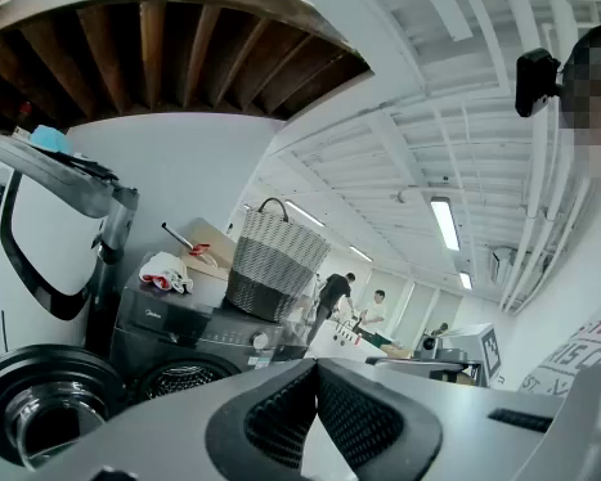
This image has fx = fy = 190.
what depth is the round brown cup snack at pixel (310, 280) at This image doesn't seem to have a round brown cup snack in it.
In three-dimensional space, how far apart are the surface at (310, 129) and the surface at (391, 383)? 211 centimetres.
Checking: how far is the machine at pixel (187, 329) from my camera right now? 52 centimetres.
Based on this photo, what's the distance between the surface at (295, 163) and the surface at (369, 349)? 331 centimetres.
